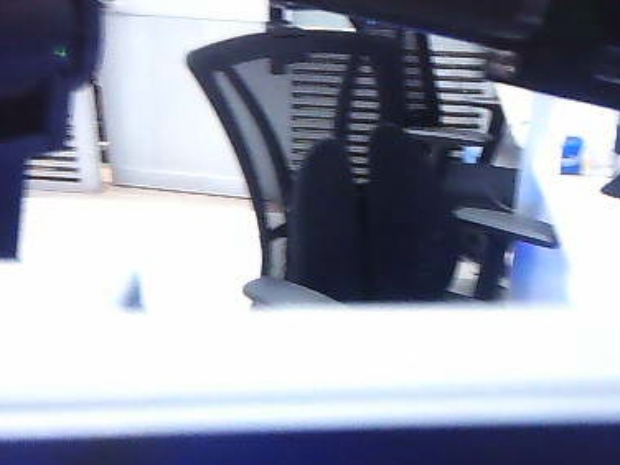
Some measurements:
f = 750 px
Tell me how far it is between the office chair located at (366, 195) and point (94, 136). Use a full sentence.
Between the office chair located at (366, 195) and point (94, 136), the distance is 2.08 meters.

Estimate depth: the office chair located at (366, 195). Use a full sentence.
The office chair located at (366, 195) is at a depth of 1.36 meters.

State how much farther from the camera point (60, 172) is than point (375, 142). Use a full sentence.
Measured from the camera, point (60, 172) sits behind point (375, 142) by 1.87 meters.

